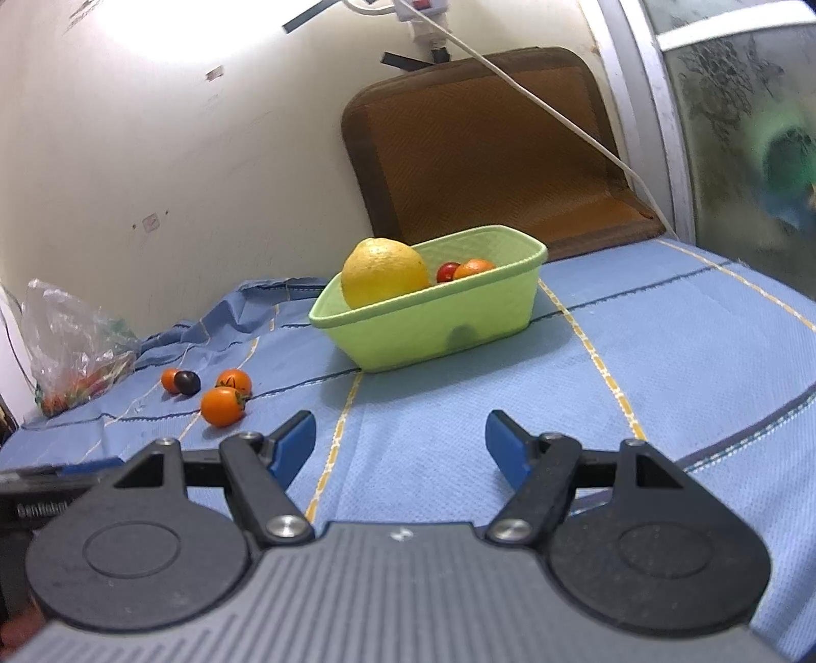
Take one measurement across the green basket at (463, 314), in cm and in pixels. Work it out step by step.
Actual size ~ 14.6 cm
Edges: (325, 331), (538, 268)
Apparent size = sqrt((538 - 325)**2 + (331 - 268)**2) = 222 px
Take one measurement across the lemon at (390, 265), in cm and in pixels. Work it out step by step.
Actual size ~ 6.3 cm
Edges: (341, 279), (421, 257)
Apparent size = sqrt((421 - 341)**2 + (279 - 257)**2) = 83 px
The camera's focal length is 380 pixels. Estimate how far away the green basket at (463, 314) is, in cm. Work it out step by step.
Depth = focal length * actual size / apparent size = 380 * 14.6 / 222 = 25.0 cm
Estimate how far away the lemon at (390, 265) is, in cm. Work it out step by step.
Depth = focal length * actual size / apparent size = 380 * 6.3 / 83 = 28.8 cm
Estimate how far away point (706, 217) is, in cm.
39.9
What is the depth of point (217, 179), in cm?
49.8
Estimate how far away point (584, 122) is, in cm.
43.9
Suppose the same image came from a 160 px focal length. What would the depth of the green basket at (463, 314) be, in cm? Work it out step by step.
Depth = focal length * actual size / apparent size = 160 * 14.6 / 222 = 10.5 cm
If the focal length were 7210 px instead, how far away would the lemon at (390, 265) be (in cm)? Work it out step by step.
Depth = focal length * actual size / apparent size = 7210 * 6.3 / 83 = 547.3 cm
